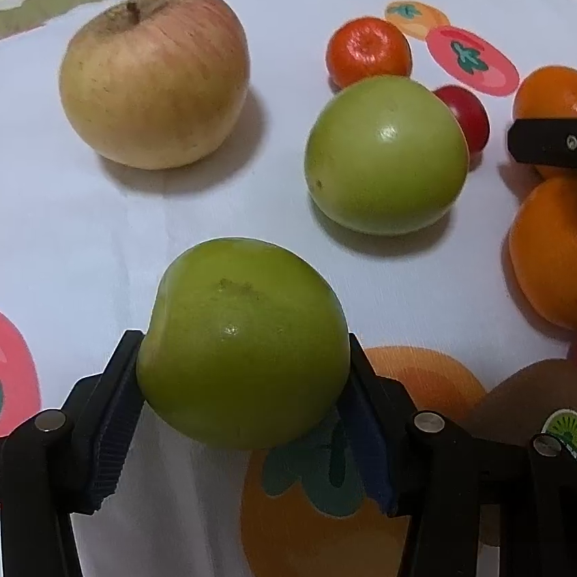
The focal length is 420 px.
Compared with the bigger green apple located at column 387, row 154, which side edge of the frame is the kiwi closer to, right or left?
right
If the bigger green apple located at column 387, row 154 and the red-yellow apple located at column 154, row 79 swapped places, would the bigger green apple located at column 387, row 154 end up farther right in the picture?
no
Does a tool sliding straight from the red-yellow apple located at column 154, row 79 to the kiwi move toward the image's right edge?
yes
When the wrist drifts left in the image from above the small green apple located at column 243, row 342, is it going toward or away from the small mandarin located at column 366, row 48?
away from
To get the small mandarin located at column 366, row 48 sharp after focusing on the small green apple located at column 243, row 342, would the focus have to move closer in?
no
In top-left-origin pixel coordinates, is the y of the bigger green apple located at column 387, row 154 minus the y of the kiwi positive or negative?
negative
